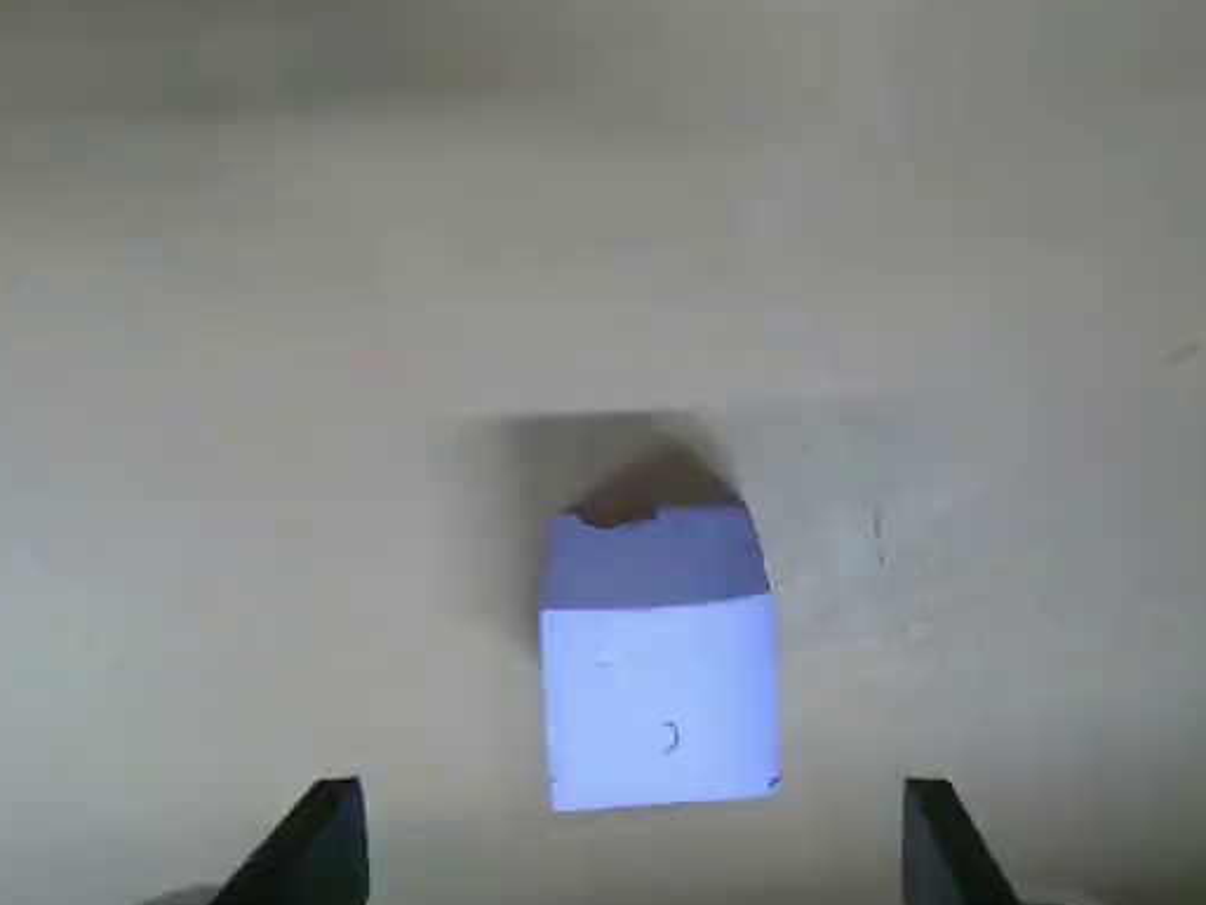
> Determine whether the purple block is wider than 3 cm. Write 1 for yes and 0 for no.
1
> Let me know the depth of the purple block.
21.8 cm
